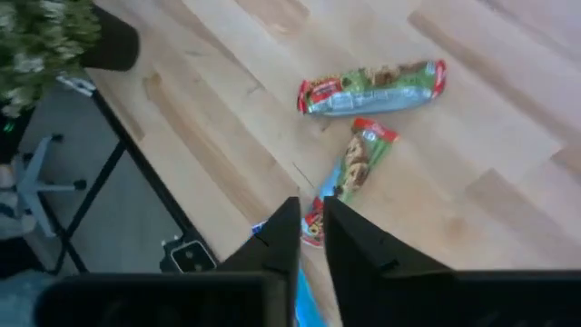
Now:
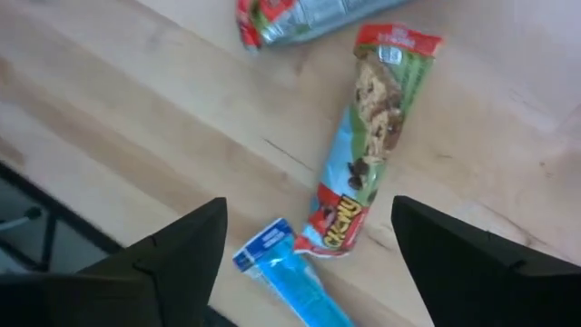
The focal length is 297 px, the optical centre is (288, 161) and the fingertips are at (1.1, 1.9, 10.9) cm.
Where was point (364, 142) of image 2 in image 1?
[344, 177]
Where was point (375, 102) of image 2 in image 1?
[355, 156]
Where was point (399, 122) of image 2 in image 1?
[366, 171]
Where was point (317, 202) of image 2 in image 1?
[312, 207]
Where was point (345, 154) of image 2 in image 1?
[333, 181]
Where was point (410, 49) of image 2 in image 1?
[381, 135]
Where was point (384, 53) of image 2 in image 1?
[366, 133]
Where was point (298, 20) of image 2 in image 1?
[328, 105]
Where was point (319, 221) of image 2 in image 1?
[309, 218]
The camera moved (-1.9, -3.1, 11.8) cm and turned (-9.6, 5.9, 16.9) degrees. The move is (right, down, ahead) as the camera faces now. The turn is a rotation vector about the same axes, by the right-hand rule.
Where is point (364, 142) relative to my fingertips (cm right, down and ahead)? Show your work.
Same point in image 1: (344, 177)
Lens distortion: small
Without the rotation = (344, 177) rotated by (9.6, -5.9, -16.9) degrees = (308, 115)
Disparity in x = 308 − 364 = -56 px
Pixels from centre = 308 − 288 = 20 px
Depth = (focal length × move right − pixels from centre × move ahead) / disparity = (297 × (-1.9) − 20 × 11.8) / (-56) = (-564.3 − 236) / (-56) = -800.3 / (-56) = 14.3 cm
Right of the camera = (x − centre x) × depth / focal length = (364 − 288) × 14.3 / 297 = 3.7 cm
Down from the camera = (y − centre y) × depth / focal length = (142 − 161) × 14.3 / 297 = -0.9 cm
Offset = (right, down, depth) − fingertips = (3.7, -0.9, 14.3) − (1.1, 1.9, 10.9) = (2.6, -2.8, 3.4) cm
Would closing now pinch that exact spot? no
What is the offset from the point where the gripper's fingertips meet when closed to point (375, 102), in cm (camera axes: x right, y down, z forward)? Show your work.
Same point in image 1: (355, 156)
Lens distortion: small
Without the rotation = (355, 156) rotated by (9.6, -5.9, -16.9) degrees = (313, 92)
Disparity in x = 313 − 375 = -62 px
Pixels from centre = 313 − 288 = 25 px
Depth = (focal length × move right − pixels from centre × move ahead) / disparity = (297 × (-1.9) − 25 × 11.8) / (-62) = (-564.3 − 295) / (-62) = -859.3 / (-62) = 13.9 cm
Right of the camera = (x − centre x) × depth / focal length = (375 − 288) × 13.9 / 297 = 4.1 cm
Down from the camera = (y − centre y) × depth / focal length = (102 − 161) × 13.9 / 297 = -2.8 cm
Offset = (right, down, depth) − fingertips = (4.1, -2.8, 13.9) − (1.1, 1.9, 10.9) = (3.0, -4.7, 3.0) cm
Would closing now pinch that exact spot? no
